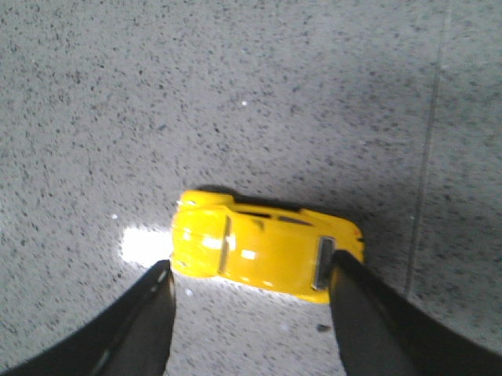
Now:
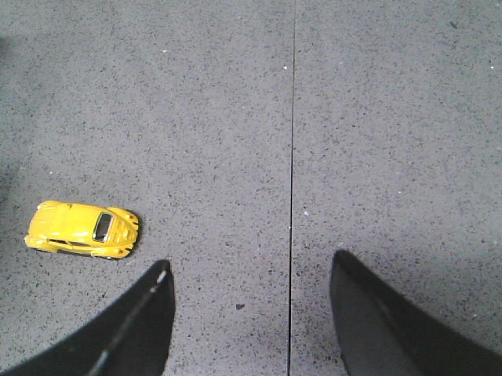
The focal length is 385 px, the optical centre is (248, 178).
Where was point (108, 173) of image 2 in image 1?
[115, 75]
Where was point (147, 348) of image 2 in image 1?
on the gripper
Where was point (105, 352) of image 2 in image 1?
on the gripper
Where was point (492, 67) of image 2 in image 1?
out of view
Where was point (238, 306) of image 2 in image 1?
[317, 326]
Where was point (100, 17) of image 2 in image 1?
out of view
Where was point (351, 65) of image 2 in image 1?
out of view
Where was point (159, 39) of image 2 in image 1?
out of view
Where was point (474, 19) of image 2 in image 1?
out of view
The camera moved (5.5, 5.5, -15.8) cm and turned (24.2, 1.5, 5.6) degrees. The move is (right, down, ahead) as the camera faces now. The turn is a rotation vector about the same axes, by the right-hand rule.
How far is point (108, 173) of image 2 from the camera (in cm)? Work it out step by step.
In image 1: (115, 75)
Lens distortion: small
Without the rotation = (115, 75) rotated by (-24.2, -1.5, -5.6) degrees = (104, 254)
Parallax in y = 254 − 173 = 81 px
Pixels from centre = 254 − 178 = 76 px
Depth = (focal length × move down − pixels from centre × move ahead) ÷ parallax = (385 × 5.5 − 76 × (-15.8)) ÷ 81 = (2117.5 − (-1200.8)) ÷ 81 = 3318.3 ÷ 81 = 41.0 cm
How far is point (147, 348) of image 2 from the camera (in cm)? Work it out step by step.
In image 1: it moves with the camera, so can't triangulate
Estimated depth ≈ 8.6 cm
